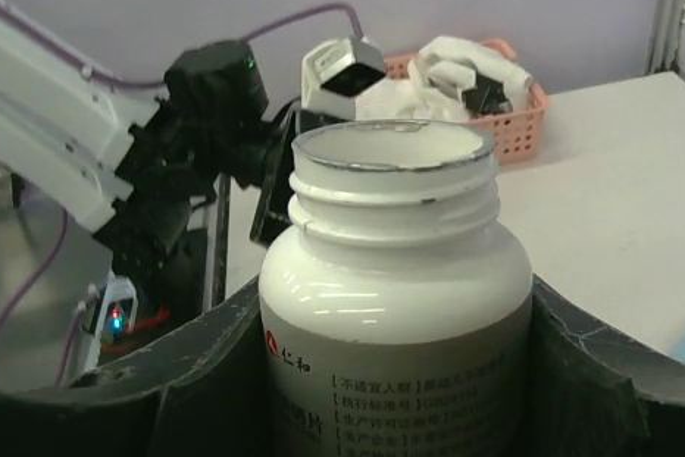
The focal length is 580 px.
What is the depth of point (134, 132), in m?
0.466
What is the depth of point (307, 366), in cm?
8.9
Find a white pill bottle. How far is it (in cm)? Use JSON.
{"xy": [396, 285], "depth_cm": 8.7}
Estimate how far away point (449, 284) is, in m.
0.088
